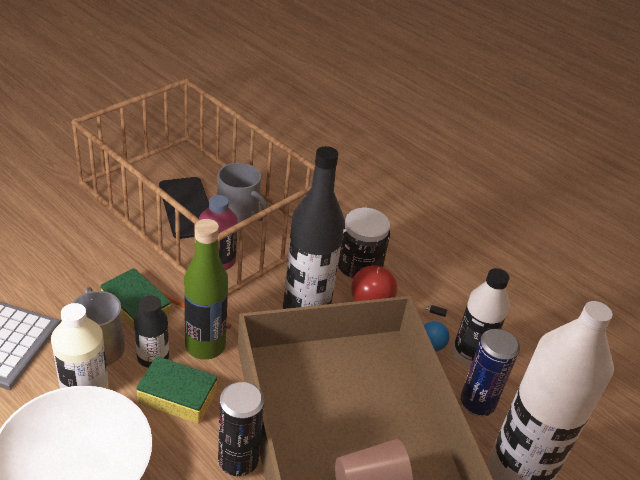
the bottle at 151,331 or the surface at 45,250 farther away - the surface at 45,250
the can at 240,428 or the surface at 268,359 farther away - the surface at 268,359
the surface at 259,304 or the surface at 600,169 farther away - the surface at 600,169
the surface at 85,432 or the mug at 244,196 farther away - the mug at 244,196
the surface at 330,322 camera distance - 46 inches
